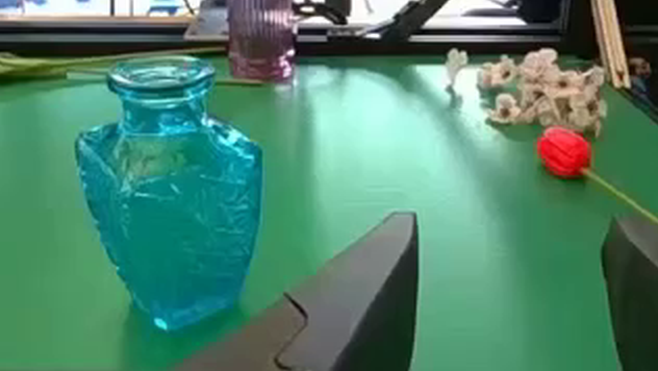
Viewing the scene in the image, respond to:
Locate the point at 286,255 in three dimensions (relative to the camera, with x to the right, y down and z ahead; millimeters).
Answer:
(-24, 42, 431)

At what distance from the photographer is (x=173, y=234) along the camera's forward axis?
1.148ft

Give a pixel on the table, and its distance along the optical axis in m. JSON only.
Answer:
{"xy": [409, 190], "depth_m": 0.500}

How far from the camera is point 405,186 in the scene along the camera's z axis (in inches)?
19.96

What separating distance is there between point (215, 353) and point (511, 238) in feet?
1.29

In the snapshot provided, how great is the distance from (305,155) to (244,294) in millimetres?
180

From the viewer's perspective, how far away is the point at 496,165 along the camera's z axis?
53.3 centimetres

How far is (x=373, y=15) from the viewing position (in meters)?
0.84

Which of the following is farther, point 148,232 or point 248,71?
point 248,71

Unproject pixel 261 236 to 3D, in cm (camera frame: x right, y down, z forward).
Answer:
(-4.1, 3.2, 45.2)

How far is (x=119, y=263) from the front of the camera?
14.49 inches

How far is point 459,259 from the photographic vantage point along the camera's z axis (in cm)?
42.2

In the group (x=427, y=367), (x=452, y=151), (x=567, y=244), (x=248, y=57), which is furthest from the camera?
(x=248, y=57)

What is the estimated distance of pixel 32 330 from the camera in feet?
1.25

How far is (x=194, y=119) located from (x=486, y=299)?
0.19 metres

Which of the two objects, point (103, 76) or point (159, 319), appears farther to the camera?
point (103, 76)

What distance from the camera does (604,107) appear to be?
0.62 meters

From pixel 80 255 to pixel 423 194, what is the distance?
0.22 m
